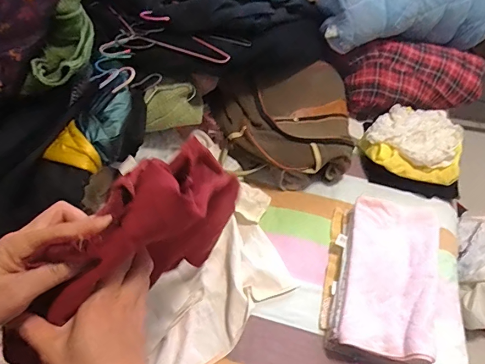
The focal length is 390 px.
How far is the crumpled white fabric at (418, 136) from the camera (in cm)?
120.0
